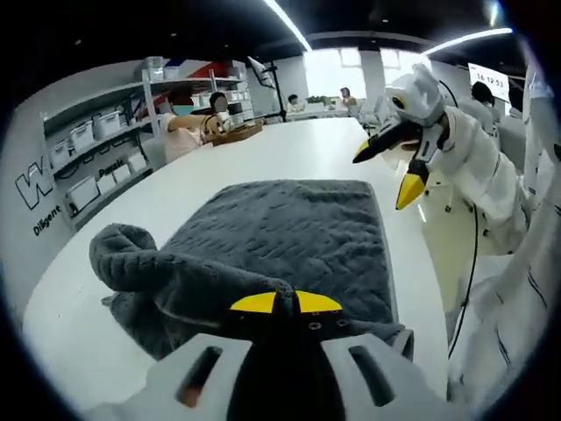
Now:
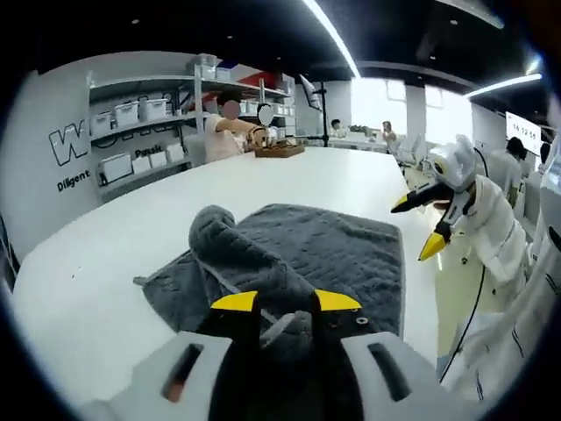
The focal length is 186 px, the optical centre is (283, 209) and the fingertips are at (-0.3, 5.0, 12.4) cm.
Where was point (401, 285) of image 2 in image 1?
[383, 246]
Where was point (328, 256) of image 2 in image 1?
[289, 228]
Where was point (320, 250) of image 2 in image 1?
[280, 223]
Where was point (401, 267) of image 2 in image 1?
[380, 225]
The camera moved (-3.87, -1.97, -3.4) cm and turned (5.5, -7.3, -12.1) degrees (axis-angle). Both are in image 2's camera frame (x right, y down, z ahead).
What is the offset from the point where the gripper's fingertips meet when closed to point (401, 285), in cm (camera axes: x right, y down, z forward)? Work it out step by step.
In image 1: (383, 246)
Lens distortion: too large to triangulate
Estimated depth ≈ 20.7 cm
Right of the camera ≈ 16.7 cm
Down from the camera ≈ 10.7 cm
From the fingertips = (right, down, depth) − fingertips = (16.7, 10.7, 20.7) − (-0.3, 5.0, 12.4) = (17.0, 5.7, 8.3) cm
Is that point where the fingertips would close? no
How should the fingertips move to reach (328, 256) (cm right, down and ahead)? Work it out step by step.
In image 1: (289, 228)
Lens distortion: too large to triangulate
Estimated depth ≈ 28.1 cm
Right of the camera ≈ 7.0 cm
Down from the camera ≈ 7.4 cm
From the fingertips = (right, down, depth) − fingertips = (7.0, 7.4, 28.1) − (-0.3, 5.0, 12.4) = (7.3, 2.4, 15.7) cm
Is that point where the fingertips would close? no
